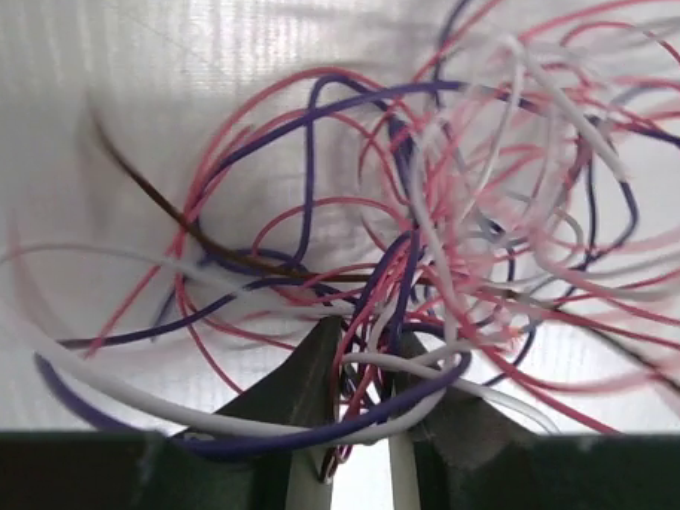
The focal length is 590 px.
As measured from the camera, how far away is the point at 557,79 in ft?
0.526

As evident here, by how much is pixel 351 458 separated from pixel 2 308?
0.111m

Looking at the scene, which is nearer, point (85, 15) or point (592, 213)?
point (85, 15)

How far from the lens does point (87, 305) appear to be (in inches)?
5.28

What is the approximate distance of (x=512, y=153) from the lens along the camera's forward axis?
163 millimetres

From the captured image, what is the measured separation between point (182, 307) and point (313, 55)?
0.222 ft

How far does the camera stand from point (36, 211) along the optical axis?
123 millimetres

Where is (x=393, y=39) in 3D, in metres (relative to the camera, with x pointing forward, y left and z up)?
(0.138, -0.012, 0.051)

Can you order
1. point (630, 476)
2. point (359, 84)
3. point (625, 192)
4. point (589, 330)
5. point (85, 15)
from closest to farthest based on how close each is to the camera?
1. point (630, 476)
2. point (85, 15)
3. point (359, 84)
4. point (625, 192)
5. point (589, 330)

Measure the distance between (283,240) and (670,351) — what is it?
0.175m

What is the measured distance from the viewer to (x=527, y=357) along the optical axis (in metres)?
0.199

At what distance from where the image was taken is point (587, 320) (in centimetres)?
20.3

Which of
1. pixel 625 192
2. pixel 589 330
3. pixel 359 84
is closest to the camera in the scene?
pixel 359 84

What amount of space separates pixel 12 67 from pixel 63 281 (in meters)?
0.046

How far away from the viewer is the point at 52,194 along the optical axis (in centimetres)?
12.3

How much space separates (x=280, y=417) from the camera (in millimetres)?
83

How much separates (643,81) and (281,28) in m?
0.114

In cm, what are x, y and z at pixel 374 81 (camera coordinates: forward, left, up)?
(14.0, -0.7, 4.2)

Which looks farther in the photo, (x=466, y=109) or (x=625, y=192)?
(x=625, y=192)

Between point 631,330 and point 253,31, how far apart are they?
0.175 m

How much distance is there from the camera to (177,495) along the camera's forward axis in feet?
0.117

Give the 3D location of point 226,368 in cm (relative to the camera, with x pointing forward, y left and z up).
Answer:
(15.4, 3.1, -3.0)

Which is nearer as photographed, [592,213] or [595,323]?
[592,213]
